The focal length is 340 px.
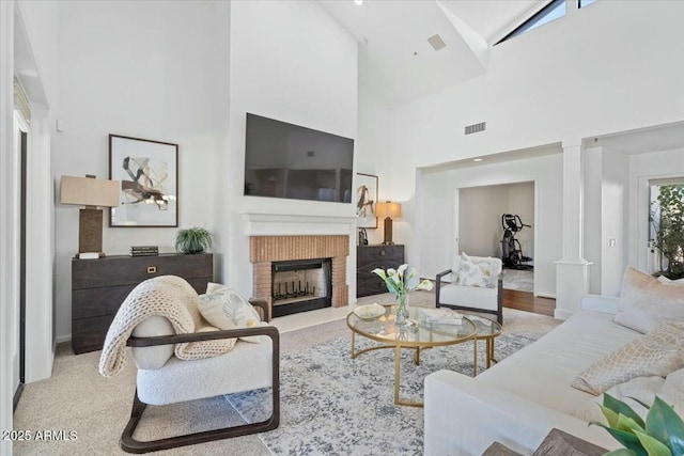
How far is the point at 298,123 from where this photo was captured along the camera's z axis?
4.58m

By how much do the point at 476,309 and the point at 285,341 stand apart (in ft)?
7.26

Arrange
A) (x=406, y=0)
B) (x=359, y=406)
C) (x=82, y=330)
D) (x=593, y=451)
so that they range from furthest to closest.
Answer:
(x=406, y=0) → (x=82, y=330) → (x=359, y=406) → (x=593, y=451)

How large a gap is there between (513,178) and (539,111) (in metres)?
1.40

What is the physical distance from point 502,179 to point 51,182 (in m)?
6.03

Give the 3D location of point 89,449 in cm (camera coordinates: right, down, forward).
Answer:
(-136, 119, 183)

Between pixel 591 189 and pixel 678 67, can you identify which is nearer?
pixel 678 67

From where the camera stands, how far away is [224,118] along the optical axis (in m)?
4.06

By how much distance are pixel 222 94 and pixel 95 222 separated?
1991 mm

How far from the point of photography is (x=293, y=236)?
4.39 metres

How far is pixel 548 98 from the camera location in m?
4.55

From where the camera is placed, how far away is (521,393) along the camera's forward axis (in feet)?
5.24

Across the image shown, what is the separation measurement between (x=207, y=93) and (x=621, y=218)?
6258 mm

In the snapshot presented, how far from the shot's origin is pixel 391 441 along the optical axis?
1.88m

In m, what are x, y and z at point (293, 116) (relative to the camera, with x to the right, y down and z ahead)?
(-0.65, -1.48, 4.53)

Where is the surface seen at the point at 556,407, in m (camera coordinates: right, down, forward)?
(0.92, 0.77, 1.47)

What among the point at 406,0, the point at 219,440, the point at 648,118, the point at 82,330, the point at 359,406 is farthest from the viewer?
the point at 406,0

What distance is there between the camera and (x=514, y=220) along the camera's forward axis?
9.01 m

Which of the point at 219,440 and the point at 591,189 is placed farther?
the point at 591,189

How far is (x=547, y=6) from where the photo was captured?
4973 mm

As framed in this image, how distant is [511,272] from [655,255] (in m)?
3.05

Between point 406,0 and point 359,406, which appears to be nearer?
point 359,406

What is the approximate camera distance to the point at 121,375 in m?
2.73
